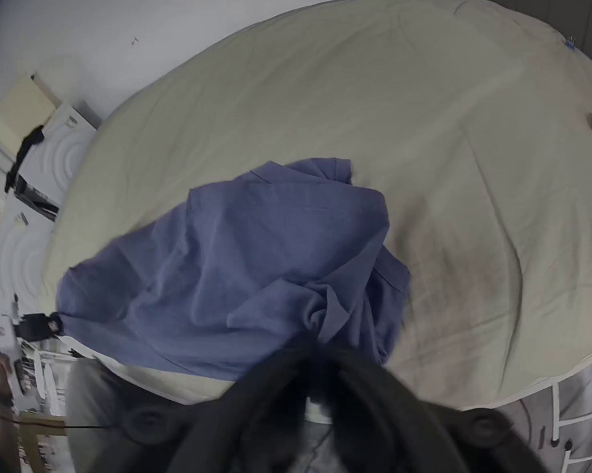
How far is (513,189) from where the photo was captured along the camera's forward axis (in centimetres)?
13.6

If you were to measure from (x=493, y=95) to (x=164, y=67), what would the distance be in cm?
136.1

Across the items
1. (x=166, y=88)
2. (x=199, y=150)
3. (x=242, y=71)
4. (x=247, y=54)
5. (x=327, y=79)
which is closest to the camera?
(x=327, y=79)

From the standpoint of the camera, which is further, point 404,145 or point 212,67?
point 212,67

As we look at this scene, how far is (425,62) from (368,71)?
0.089 meters

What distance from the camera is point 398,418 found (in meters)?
0.044

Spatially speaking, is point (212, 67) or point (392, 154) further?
point (212, 67)

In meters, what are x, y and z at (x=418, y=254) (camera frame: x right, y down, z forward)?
(0.090, 0.014, 0.152)

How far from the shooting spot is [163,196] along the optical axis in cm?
29.6

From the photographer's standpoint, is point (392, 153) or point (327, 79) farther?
point (327, 79)

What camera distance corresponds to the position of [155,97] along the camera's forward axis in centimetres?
59.8

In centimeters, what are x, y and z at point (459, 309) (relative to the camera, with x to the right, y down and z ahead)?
(11.3, 5.2, 12.7)

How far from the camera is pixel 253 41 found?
493 mm

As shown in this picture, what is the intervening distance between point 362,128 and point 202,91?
0.398 metres

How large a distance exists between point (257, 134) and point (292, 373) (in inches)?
10.62

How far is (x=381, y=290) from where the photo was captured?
139mm

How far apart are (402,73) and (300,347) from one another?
33.5 centimetres

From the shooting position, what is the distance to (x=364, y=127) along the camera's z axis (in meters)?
0.216

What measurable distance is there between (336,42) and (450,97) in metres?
0.262

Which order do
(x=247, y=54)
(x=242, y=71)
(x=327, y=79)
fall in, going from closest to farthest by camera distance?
1. (x=327, y=79)
2. (x=242, y=71)
3. (x=247, y=54)

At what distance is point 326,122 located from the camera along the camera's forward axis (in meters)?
0.238

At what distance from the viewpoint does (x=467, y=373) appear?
0.109 metres

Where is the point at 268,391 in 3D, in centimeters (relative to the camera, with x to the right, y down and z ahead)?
(-1.0, 5.0, 6.3)
